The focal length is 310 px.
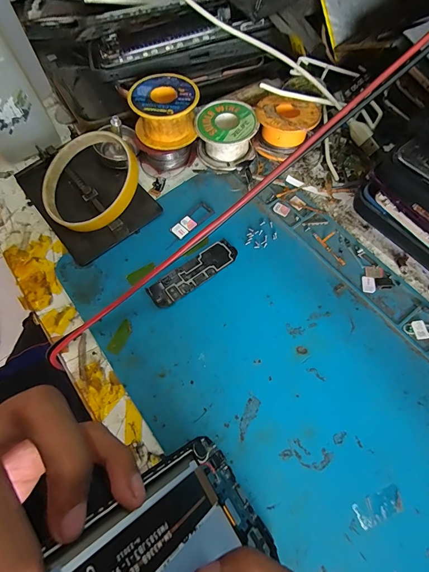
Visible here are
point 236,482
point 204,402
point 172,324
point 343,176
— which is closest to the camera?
point 236,482

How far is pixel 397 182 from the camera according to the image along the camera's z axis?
0.642 ft

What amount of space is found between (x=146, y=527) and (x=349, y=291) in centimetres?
18.4

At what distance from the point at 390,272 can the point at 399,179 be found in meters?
0.068

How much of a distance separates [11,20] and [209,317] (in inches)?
12.05

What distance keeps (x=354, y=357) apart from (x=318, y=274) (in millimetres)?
63

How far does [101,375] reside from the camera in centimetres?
20.5

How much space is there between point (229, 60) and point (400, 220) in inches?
8.18

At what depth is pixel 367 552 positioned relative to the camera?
0.532 feet

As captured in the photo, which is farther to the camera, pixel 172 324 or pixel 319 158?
pixel 319 158

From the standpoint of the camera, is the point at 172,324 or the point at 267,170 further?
the point at 267,170

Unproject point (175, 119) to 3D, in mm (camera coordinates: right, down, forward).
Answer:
(-30, -128, 238)

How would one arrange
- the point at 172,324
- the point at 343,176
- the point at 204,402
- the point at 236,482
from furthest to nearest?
the point at 343,176, the point at 172,324, the point at 204,402, the point at 236,482

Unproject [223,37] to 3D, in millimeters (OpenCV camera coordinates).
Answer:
(7, -210, 262)

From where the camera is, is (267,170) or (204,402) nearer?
(204,402)

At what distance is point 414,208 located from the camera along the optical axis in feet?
0.644

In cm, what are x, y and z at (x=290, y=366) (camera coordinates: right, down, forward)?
(5.0, 5.3, 20.3)

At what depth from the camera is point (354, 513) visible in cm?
16.9

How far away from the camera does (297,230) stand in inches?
9.71

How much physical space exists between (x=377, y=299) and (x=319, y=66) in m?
0.218

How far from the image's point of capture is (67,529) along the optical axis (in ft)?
0.319

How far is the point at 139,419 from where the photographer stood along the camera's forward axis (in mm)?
193

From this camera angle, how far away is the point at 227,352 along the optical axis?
0.684 feet
